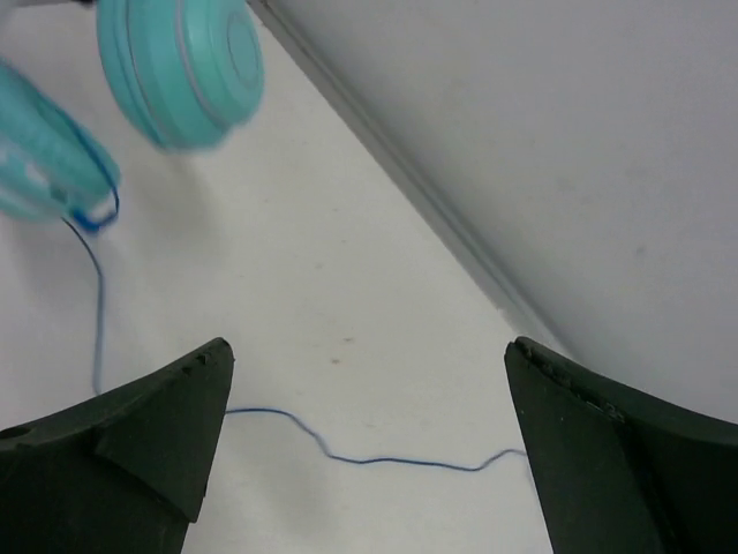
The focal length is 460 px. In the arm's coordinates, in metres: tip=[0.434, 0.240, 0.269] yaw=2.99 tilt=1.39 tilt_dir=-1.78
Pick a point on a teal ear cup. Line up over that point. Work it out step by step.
Teal ear cup: at (182, 66)
Spot straight below the gripper: (272, 471)
Offset right in the picture ≈ -0.083 m
Offset up in the picture ≈ 0.126 m
Picture right, in the arm's axes = (cos(yaw), sin(yaw)) = (cos(2.99), sin(2.99)) = (-0.989, 0.151)
Picture up, in the arm's axes = (-sin(yaw), cos(yaw)) = (-0.151, -0.989)
Move = offset right × picture right + offset up × picture up = -0.083 × (-0.989, 0.151) + 0.126 × (-0.151, -0.989) = (0.063, -0.137) m
New position = tip + move = (0.434, 0.240) + (0.063, -0.137) = (0.497, 0.103) m
Length of the move = √(0.063² + (-0.137)²) = 0.151 m
Lined up already (within 0.02 m)? 0.151 ≥ 0.02, so no
